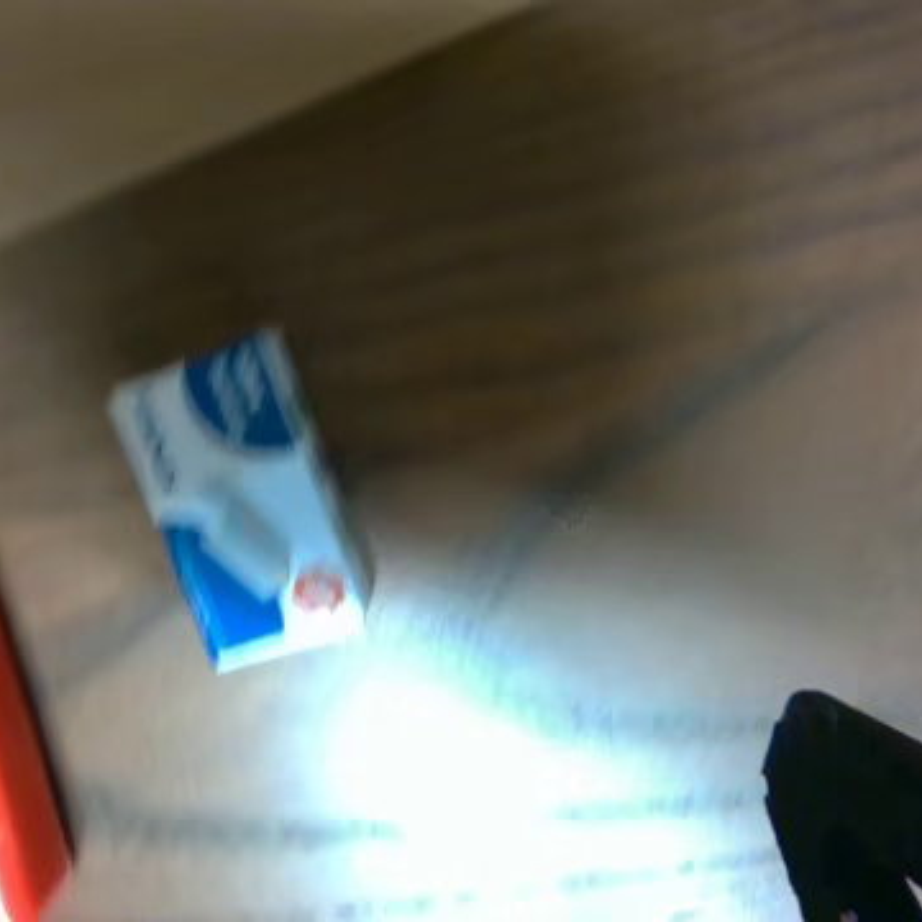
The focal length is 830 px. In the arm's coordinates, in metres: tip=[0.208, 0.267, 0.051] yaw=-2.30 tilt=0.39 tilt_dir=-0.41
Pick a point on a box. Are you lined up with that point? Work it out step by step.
Box: at (208, 418)
Going straight down, the gripper lands at: (403, 620)
Offset right in the image ~ -0.032 m
Offset up in the image ~ 0.039 m
Image right, in the arm's axes = (cos(yaw), sin(yaw)) = (cos(-2.30), sin(-2.30)) = (-0.666, -0.746)
Image up, in the arm's axes = (-sin(yaw), cos(yaw)) = (0.746, -0.666)
Move = offset right * image right + offset up * image up = -0.032 * (-0.666, -0.746) + 0.039 * (0.746, -0.666) = (0.050, -0.002) m
Goal = tip + move = (0.208, 0.267) + (0.050, -0.002) = (0.258, 0.265) m
Distance to move = sqrt(0.050**2 + (-0.002)**2) = 0.050 m
Lined up (within 0.02 m)? 0.050 >= 0.02, so no
